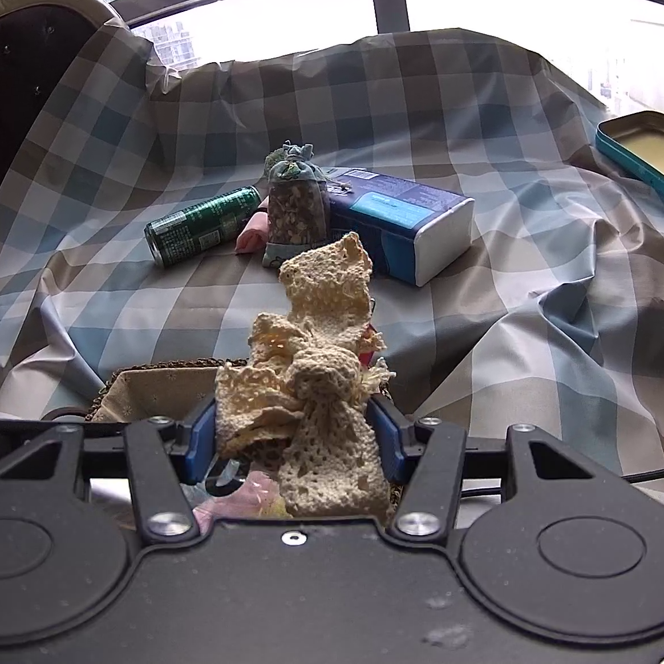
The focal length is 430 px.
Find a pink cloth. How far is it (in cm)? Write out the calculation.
Location: (252, 240)
Endpoints: (251, 217), (251, 252)
Size in the image = 252 - 217 = 35 px
True size ~ 4.0 cm
Distance from the camera = focal length * true size / size in the image = 430 * 4.0 / 35 = 49.1 cm
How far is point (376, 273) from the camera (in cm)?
40.2
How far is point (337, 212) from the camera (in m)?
0.405
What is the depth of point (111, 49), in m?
0.655
